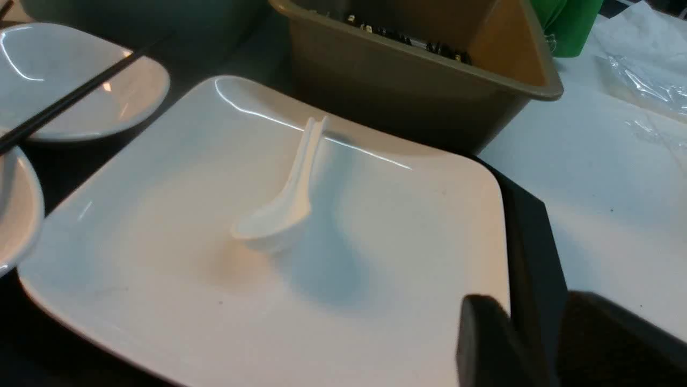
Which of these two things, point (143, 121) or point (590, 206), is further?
point (590, 206)

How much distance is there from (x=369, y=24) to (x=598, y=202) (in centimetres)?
33.9

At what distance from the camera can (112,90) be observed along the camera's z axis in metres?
0.347

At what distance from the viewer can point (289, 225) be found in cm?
29.9

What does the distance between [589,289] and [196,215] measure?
274 mm

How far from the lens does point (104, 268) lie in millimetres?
245

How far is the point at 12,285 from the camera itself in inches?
8.96

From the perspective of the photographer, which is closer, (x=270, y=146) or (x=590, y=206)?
(x=270, y=146)

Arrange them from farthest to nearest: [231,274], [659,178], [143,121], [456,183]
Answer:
1. [659,178]
2. [456,183]
3. [143,121]
4. [231,274]

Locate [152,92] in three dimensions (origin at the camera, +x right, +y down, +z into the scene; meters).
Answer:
(-0.136, -0.074, 0.331)

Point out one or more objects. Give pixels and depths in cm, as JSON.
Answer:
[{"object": "spoon", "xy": [284, 209], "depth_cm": 31.2}]

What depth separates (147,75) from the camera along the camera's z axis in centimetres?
34.2

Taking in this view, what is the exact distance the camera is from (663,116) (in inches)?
25.77

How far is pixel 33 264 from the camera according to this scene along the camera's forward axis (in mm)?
226

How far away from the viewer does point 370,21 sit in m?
0.606

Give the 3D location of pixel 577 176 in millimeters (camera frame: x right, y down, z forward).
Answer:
(214, -25, 469)

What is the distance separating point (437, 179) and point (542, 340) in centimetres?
14.8
